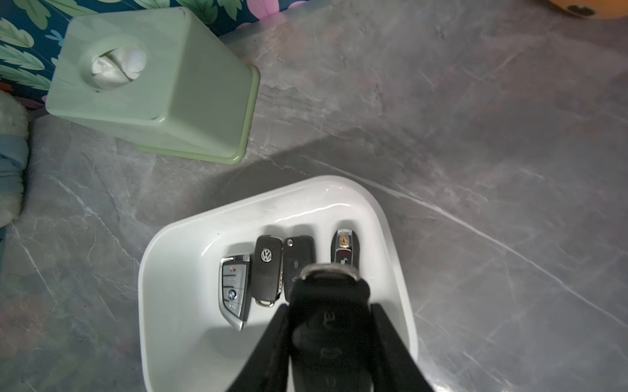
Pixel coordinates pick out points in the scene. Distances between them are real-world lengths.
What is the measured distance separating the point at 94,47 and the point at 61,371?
1.345ft

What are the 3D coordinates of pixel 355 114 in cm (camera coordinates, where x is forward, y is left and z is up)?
(24.7, -3.6, 8.0)

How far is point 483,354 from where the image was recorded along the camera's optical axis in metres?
0.192

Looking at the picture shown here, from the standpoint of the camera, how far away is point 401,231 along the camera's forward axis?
22.1cm

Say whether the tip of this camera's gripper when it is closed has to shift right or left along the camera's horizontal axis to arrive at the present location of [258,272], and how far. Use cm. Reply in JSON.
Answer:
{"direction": "left", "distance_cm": 6.9}

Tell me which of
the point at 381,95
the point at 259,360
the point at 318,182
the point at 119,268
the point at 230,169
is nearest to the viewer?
the point at 259,360

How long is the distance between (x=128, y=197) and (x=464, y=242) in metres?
0.431

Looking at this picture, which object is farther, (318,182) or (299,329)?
(318,182)

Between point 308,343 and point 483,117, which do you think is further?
point 483,117

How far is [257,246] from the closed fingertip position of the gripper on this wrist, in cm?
15.9

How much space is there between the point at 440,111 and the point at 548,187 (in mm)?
112

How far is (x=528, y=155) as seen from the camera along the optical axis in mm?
201

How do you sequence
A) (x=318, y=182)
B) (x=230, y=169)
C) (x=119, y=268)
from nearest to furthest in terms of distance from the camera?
(x=318, y=182)
(x=230, y=169)
(x=119, y=268)

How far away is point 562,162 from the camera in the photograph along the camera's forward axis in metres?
0.194

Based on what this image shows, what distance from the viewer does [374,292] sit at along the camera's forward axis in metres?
0.219

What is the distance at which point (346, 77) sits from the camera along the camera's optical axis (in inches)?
10.03

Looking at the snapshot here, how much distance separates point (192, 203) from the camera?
28.8cm

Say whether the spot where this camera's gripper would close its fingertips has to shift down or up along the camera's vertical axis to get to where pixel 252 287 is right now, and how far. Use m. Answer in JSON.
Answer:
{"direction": "down", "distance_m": 0.045}

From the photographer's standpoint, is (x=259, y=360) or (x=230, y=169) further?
(x=230, y=169)

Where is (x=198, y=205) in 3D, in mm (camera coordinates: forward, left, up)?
(285, 162, -18)

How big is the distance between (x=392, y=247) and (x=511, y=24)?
0.798 feet

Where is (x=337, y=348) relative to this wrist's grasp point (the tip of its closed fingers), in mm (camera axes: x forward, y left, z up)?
(-17, -4, -1)

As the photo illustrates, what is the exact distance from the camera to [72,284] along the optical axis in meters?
0.329

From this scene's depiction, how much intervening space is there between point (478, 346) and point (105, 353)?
449 millimetres

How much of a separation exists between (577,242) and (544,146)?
0.265 feet

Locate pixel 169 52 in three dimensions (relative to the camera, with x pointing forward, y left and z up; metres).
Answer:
(0.195, 0.137, 0.115)

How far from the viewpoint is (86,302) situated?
1.038 ft
